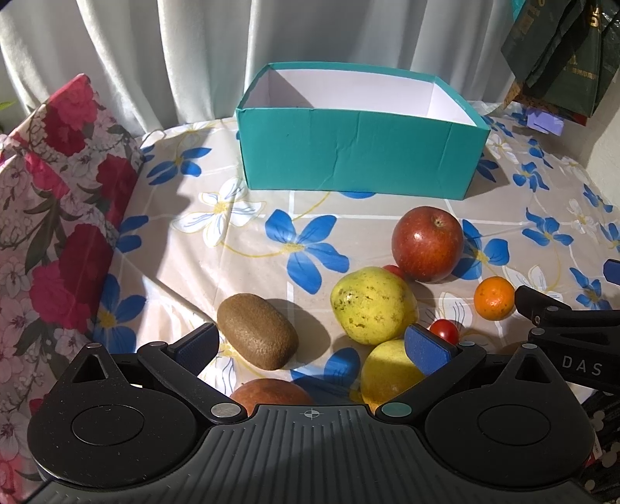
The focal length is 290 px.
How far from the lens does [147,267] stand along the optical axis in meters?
0.276

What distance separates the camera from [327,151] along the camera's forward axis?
30.0 cm

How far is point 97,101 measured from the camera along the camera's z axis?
11.52 inches

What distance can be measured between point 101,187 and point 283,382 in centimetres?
31.8

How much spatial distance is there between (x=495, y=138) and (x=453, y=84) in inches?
6.73

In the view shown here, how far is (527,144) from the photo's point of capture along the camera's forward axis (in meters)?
0.482

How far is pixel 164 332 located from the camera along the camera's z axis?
0.231 metres

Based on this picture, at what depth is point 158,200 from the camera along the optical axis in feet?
1.119

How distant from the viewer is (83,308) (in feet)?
0.713

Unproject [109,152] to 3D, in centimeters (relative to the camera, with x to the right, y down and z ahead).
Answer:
(-27.7, -14.3, 31.1)

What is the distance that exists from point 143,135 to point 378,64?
0.488 metres

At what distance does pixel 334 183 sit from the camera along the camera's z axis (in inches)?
13.27

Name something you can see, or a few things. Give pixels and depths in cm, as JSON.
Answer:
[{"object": "kiwi", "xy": [256, 336], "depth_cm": 19.6}]

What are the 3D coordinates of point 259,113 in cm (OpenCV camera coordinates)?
(-5.2, -14.4, 26.7)

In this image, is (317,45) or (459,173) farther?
(317,45)

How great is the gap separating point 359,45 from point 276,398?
1.912 feet

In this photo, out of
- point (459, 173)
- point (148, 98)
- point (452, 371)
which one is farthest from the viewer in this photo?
point (148, 98)

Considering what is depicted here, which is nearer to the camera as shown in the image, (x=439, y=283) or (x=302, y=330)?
(x=302, y=330)
